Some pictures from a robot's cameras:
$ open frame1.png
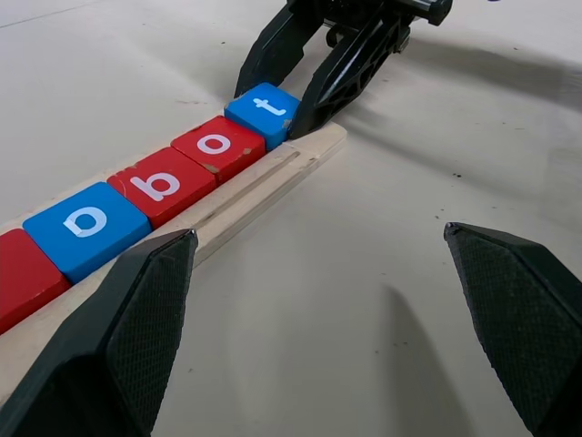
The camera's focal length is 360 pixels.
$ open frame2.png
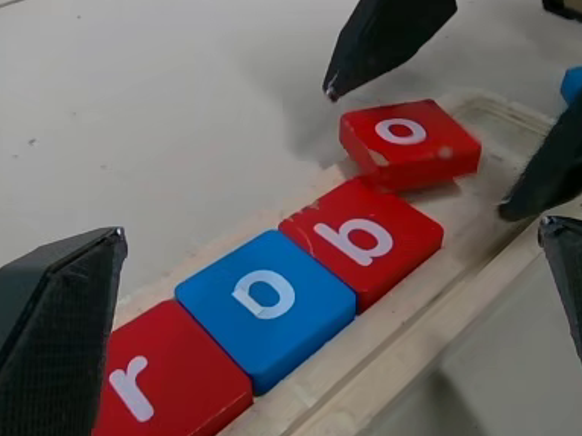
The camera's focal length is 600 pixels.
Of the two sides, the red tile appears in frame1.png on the left.
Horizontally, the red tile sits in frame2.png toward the right.
